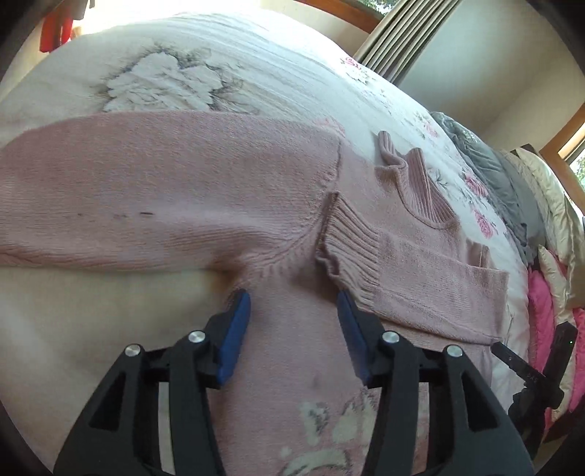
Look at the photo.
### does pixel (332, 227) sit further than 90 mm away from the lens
Yes.

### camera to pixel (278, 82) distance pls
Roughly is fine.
246 mm.

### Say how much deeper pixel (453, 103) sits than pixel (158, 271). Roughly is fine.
1070 mm.

